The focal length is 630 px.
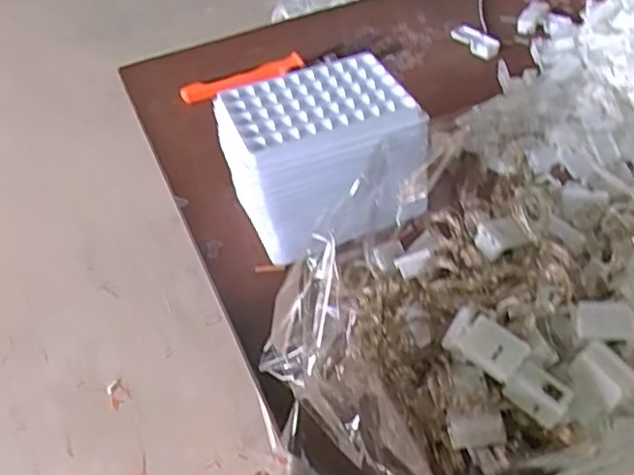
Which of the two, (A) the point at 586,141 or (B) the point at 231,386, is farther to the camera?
(B) the point at 231,386

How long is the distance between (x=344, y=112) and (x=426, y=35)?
312mm

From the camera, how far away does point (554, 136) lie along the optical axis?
53.3 centimetres

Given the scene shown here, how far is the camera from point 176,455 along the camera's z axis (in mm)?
1138

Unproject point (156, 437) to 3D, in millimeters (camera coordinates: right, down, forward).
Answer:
(-298, 372, 1166)

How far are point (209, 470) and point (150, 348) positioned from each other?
0.34 meters

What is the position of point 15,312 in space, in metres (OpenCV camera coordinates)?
(-0.694, 0.173, 1.443)

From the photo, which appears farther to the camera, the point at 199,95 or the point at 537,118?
the point at 199,95

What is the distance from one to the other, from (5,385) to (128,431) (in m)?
0.30

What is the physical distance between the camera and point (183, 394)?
1.25 metres

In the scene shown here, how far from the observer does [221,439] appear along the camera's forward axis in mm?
1146

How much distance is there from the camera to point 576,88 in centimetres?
55.3

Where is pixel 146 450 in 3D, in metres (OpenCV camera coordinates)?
(-0.312, 0.390, 1.151)

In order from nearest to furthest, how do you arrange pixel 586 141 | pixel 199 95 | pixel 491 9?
pixel 586 141
pixel 199 95
pixel 491 9

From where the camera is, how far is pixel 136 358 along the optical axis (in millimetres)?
1326

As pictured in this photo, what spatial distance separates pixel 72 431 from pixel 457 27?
98.8 cm

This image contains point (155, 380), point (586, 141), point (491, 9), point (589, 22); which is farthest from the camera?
point (155, 380)

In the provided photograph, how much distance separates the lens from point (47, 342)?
1330 mm

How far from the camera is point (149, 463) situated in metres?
1.13

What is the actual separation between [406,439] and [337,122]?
0.21 metres

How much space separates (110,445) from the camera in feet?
3.81

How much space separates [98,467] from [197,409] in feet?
0.66

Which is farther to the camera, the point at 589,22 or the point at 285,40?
the point at 285,40
